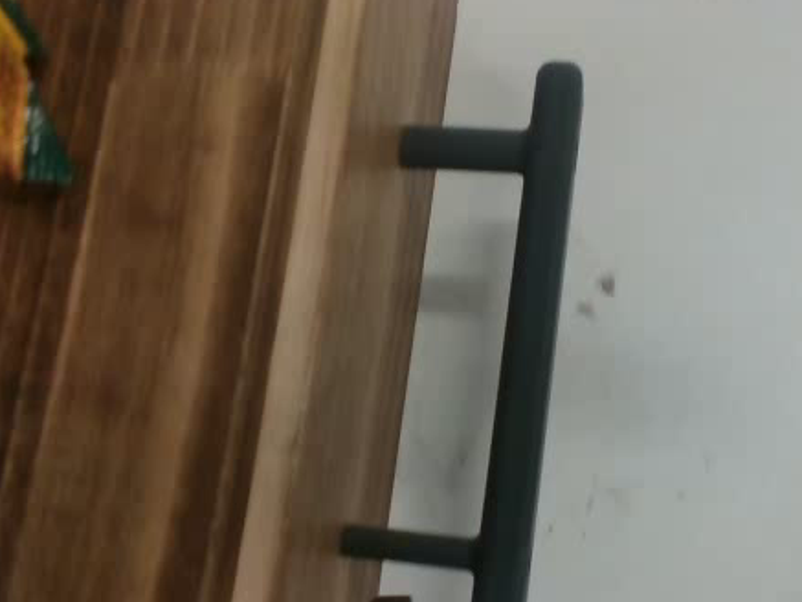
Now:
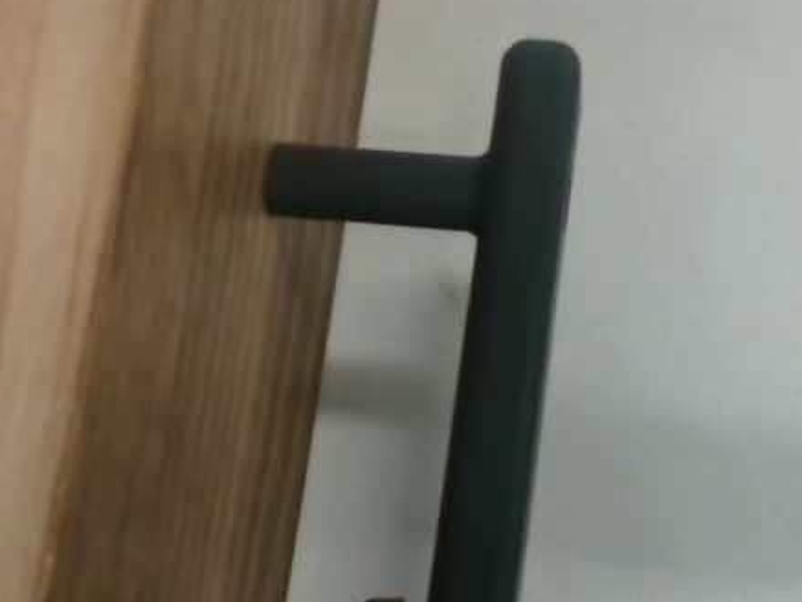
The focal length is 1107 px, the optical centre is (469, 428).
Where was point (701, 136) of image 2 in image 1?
[722, 127]
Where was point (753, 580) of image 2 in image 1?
[762, 406]
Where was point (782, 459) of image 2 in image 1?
[780, 330]
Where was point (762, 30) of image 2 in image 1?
[760, 58]
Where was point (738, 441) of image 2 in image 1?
[751, 319]
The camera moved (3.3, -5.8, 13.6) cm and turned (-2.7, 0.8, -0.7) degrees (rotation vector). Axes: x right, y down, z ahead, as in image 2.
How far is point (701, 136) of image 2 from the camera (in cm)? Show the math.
Same point in image 1: (722, 127)
Lens distortion: small
Corrected for the turn = (722, 127) rotated by (2.7, -0.8, 0.7) degrees = (713, 74)
Disparity in y = 74 - 136 = -62 px
Pixels from centre = 74 - 428 = -354 px
Depth = (focal length · move down - pixels from centre · move ahead) / disparity = (1107 · (-5.8) - (-354) · 13.6) / (-62) = (-6420.6 - (-4814.4)) / (-62) = -1606.2 / (-62) = 25.9 cm
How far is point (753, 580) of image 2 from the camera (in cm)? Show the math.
Same point in image 1: (762, 406)
Lens distortion: small
Corrected for the turn = (762, 406) rotated by (2.7, -0.8, 0.7) degrees = (747, 357)
Disparity in y = 357 - 580 = -223 px
Pixels from centre = 357 - 428 = -71 px
Depth = (focal length · move down - pixels from centre · move ahead) / disparity = (1107 · (-5.8) - (-71) · 13.6) / (-223) = (-6420.6 - (-965.6)) / (-223) = -5455 / (-223) = 24.5 cm
